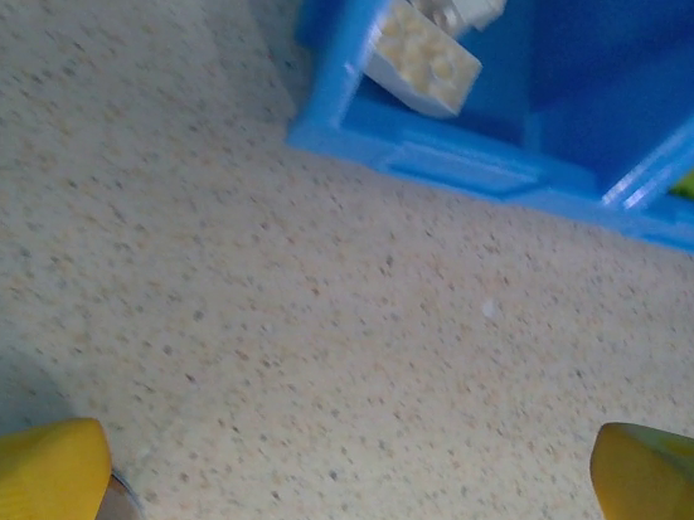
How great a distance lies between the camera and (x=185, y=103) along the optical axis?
0.706ft

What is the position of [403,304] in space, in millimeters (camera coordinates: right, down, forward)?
(28, 22, 246)

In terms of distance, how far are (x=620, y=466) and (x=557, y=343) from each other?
0.686ft

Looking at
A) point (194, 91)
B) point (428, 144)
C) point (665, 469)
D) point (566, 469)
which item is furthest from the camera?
point (566, 469)

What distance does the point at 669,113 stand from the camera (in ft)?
0.648

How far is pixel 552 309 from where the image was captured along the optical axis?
0.919ft

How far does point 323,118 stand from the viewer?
17.4 centimetres

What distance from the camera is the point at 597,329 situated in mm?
291

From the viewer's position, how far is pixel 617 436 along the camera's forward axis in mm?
84

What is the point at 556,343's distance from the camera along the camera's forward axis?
279 mm

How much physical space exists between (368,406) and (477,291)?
8.5 cm

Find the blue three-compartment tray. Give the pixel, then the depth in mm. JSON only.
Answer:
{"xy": [455, 169], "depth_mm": 206}

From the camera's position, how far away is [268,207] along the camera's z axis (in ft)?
0.738

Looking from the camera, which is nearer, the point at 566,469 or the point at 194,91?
the point at 194,91

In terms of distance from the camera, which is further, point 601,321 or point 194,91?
point 601,321

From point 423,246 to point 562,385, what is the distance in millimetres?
117

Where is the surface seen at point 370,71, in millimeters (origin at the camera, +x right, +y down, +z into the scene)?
(11, -88, 231)

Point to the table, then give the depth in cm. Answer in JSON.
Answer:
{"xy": [252, 320], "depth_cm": 21.8}

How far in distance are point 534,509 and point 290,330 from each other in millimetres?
170
